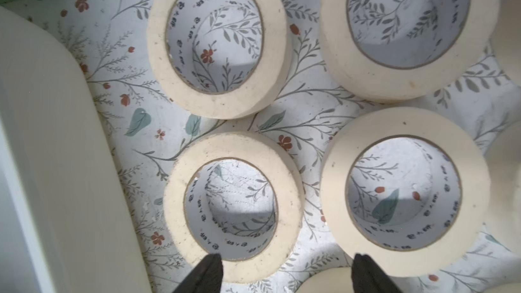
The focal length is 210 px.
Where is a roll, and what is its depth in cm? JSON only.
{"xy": [204, 234], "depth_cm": 19.0}
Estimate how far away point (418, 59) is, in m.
0.182
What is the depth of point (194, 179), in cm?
17.9
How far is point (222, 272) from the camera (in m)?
0.099
